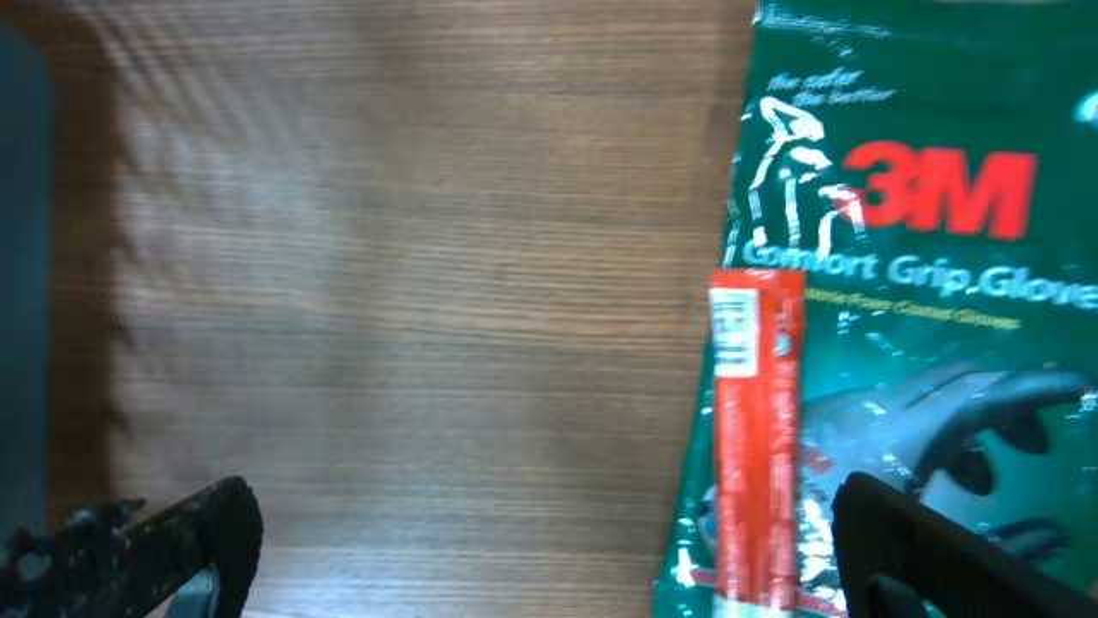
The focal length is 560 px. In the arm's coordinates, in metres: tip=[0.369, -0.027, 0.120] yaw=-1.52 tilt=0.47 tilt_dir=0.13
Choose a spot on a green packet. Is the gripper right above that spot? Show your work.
Green packet: pixel (913, 177)
Where the gripper would land: (559, 397)
Error right in the image: about 0.122 m
Error up in the image: about 0.083 m
Image right, in the arm's axes = (cos(yaw), sin(yaw)) = (cos(-1.52), sin(-1.52)) = (0.051, -0.999)
Image up, in the arm's axes = (-sin(yaw), cos(yaw)) = (0.999, 0.051)
Move = error right * image right + error up * image up = 0.122 * (0.051, -0.999) + 0.083 * (0.999, 0.051) = (0.089, -0.118) m
Goal = tip + move = (0.369, -0.027) + (0.089, -0.118) = (0.458, -0.145) m
Length of the move = sqrt(0.089^2 + (-0.118)^2) = 0.148 m
Lined up (within 0.02 m)? 0.148 >= 0.02, so no
